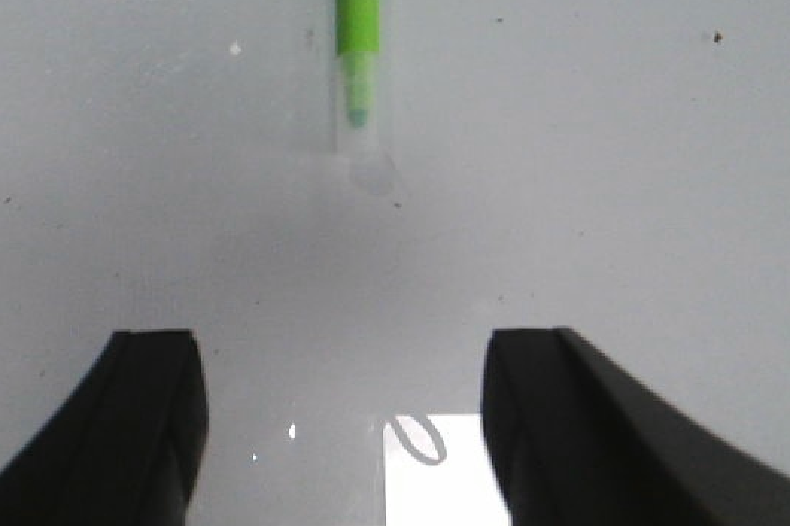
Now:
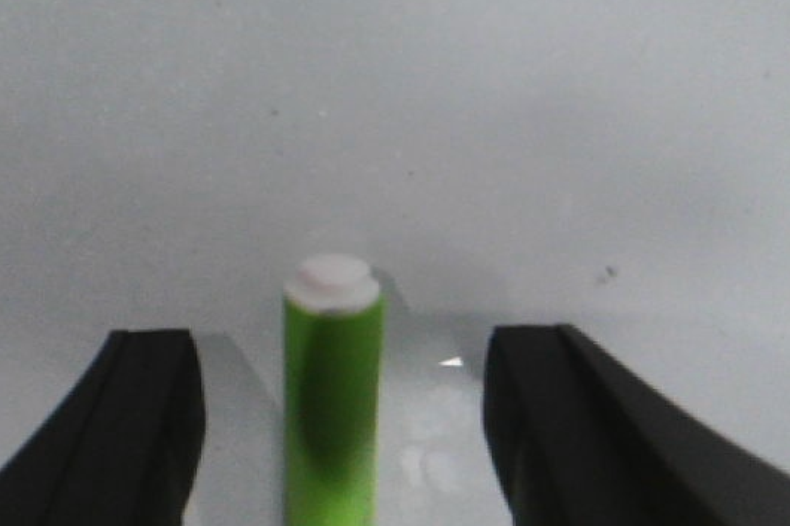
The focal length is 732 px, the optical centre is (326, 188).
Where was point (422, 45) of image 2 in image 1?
out of view
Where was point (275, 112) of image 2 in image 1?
out of view
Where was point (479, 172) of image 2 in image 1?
out of view
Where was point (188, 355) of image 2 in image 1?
on the gripper
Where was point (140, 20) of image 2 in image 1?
out of view
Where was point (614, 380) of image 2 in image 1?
on the gripper
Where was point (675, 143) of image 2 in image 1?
out of view
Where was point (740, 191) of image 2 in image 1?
out of view
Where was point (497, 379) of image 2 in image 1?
on the gripper
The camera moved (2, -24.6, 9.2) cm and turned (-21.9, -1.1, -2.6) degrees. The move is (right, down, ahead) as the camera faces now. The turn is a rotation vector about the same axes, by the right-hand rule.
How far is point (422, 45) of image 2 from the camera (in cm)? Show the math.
Match in image 1: out of view, so can't triangulate
Depth ~ 11.6 cm
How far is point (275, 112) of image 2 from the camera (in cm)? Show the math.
Match in image 1: out of view, so can't triangulate
Depth ~ 11.9 cm
